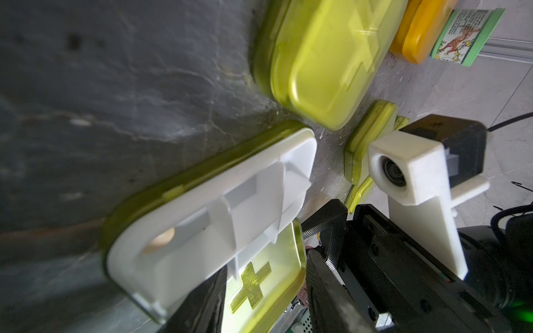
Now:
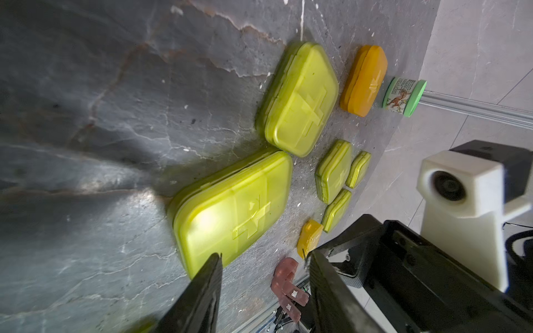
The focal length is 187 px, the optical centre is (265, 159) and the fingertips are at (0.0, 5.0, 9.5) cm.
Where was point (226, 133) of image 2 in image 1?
[190, 83]
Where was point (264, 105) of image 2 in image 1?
[269, 18]
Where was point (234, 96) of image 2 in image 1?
out of view
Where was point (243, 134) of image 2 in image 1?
[230, 85]
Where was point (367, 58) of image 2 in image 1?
out of view
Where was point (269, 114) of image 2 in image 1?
[279, 37]
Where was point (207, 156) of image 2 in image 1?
[150, 134]
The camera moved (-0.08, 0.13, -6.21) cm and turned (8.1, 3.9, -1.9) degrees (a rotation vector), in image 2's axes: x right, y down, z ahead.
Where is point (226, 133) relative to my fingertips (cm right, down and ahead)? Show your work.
In image 1: (190, 83)
Lens distortion: small
With the camera's turn undone = (190, 83) rotated by (-8.1, -3.9, 1.9) degrees = (181, 108)
Parallax in x = 181 - 226 = -45 px
Pixels from centre = 181 - 265 = -84 px
Depth = (focal length · move right - pixels from centre · move ahead) / parallax = (187 · (-0.08) - (-84) · (-6.21)) / (-45) = (-14.96 - 521.64) / (-45) = -536.6 / (-45) = 11.9 cm
Right of the camera ≈ -2.5 cm
Down from the camera ≈ -1.5 cm
Offset = (right, down, depth) - fingertips = (-2.5, -1.5, 11.9) - (0.0, 5.0, 9.5) = (-2.5, -6.5, 2.4) cm
Would the fingertips close on that exact spot? no
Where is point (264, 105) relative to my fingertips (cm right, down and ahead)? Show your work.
In image 1: (269, 18)
Lens distortion: small
With the camera's turn undone = (269, 18) rotated by (-8.1, -3.9, 1.9) degrees = (260, 56)
Parallax in y = 56 - 105 = -49 px
Pixels from centre = 56 - 159 = -103 px
Depth = (focal length · move down - pixels from centre · move ahead) / parallax = (187 · 0.13 - (-103) · (-6.21)) / (-49) = (24.31 - 639.63) / (-49) = -615.32 / (-49) = 12.6 cm
Right of the camera ≈ -0.1 cm
Down from the camera ≈ -3.4 cm
Offset = (right, down, depth) - fingertips = (-0.1, -3.4, 12.6) - (0.0, 5.0, 9.5) = (-0.1, -8.4, 3.1) cm
Would the fingertips close on that exact spot? no
